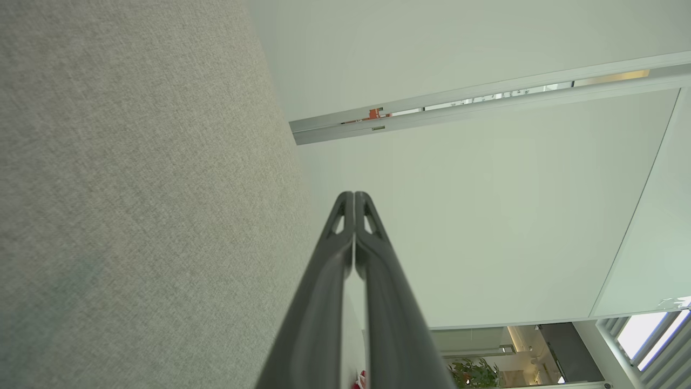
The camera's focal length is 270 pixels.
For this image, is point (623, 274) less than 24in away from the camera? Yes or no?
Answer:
No
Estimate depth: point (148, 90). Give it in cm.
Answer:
16.6
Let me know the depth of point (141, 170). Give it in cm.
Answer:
15.6
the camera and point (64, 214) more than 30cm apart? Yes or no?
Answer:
No
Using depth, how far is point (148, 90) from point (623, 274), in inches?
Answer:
55.3
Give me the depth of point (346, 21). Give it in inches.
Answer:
23.2
